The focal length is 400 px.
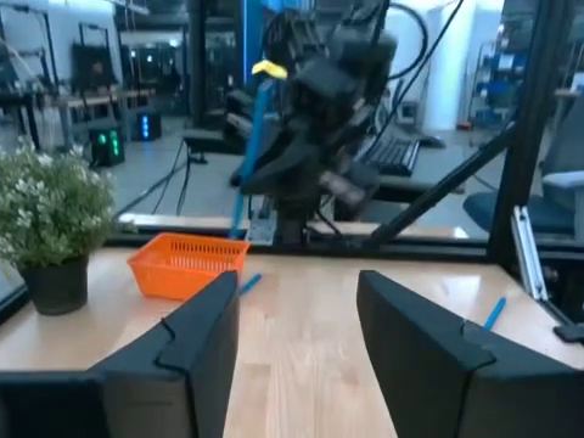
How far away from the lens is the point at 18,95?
140.40 inches

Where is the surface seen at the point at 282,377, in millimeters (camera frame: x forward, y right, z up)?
(419, -10, -170)

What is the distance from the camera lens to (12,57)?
348.8 cm

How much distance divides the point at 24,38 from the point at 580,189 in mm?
4980

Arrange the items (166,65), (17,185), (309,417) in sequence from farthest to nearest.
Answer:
(166,65) > (17,185) > (309,417)

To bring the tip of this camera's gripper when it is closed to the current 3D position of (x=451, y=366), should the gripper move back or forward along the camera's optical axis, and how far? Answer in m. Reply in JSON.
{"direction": "back", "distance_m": 0.046}

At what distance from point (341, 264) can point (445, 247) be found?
0.203 m

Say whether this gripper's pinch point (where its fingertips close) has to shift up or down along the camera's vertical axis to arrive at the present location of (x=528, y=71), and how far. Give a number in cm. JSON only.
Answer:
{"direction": "up", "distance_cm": 23.9}

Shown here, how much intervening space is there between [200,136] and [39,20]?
14.026 ft

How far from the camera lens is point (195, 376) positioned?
0.061 meters

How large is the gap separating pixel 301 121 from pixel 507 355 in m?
0.345

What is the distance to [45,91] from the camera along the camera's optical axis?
3.716 metres

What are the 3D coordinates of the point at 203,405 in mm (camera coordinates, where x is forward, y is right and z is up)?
(66, -15, -32)

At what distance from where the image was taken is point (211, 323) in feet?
0.238

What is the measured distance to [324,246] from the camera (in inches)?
27.91

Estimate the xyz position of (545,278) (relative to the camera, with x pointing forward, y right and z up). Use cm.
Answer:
(70.5, 43.7, -10.2)

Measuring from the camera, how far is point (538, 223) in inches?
69.47

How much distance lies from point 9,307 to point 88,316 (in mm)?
106

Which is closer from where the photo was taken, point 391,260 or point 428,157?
point 391,260

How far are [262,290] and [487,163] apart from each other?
1.343 feet

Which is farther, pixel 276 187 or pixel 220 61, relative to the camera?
pixel 220 61

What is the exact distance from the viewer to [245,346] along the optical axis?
1.529 ft

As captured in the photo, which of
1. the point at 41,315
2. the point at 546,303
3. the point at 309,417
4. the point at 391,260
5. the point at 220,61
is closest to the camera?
the point at 309,417

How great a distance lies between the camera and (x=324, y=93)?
1.185 feet

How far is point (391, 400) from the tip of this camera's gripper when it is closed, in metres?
0.036

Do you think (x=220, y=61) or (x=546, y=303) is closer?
(x=546, y=303)

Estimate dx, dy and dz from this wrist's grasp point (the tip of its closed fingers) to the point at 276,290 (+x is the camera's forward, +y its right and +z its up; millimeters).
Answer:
(484, -27, -87)
